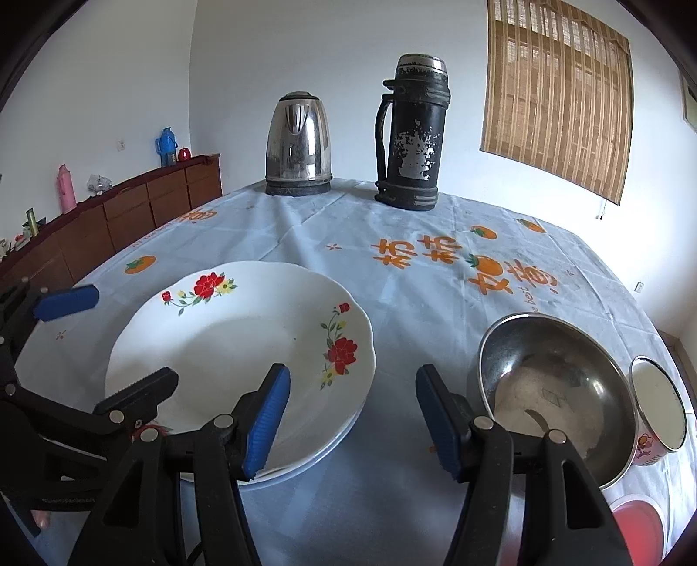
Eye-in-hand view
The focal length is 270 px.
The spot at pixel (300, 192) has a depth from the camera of 55.0 centimetres.
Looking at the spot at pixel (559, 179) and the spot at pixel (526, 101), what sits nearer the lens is the spot at pixel (526, 101).
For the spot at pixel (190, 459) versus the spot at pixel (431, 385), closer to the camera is the spot at pixel (190, 459).
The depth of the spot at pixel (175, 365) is 15.9 centimetres.
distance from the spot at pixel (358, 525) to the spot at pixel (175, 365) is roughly 15.9 centimetres
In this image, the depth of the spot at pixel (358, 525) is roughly 10.2 centimetres.
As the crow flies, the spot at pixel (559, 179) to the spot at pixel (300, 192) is 175.3 centimetres.
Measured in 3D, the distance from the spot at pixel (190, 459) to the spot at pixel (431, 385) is 9.0 centimetres.
